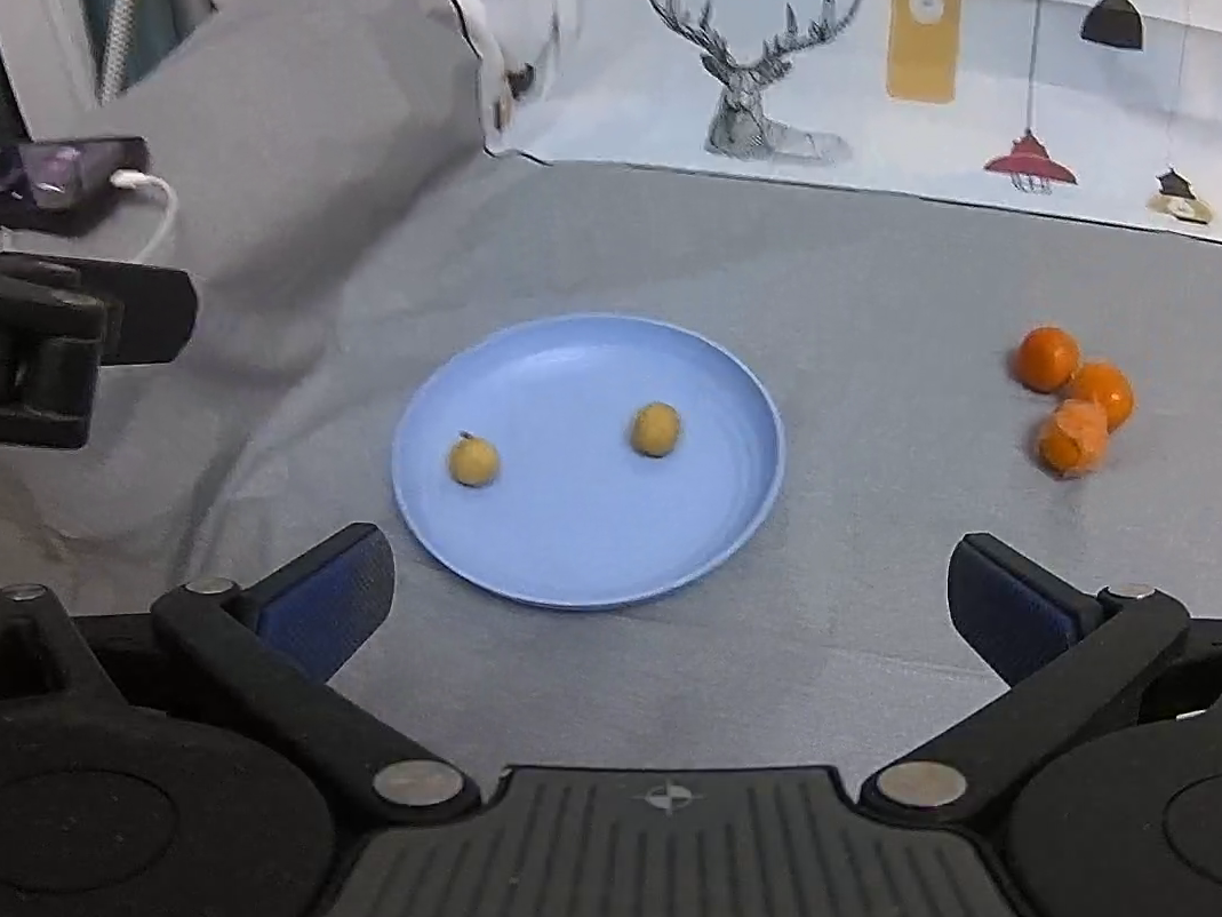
- Scanning the photo from its left edge to its right, does the centre come after or before the phone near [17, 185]?
A. after
B. before
- A.
- After an up-down flip of the picture, where would the yellow ball-like fruit near [659, 428] sit relative to the phone: left or right?
A. right
B. left
- A.
- Compared with the phone, does the yellow ball-like fruit near [659, 428] have more room between it and the photo's bottom edge?
A. no
B. yes
- A.
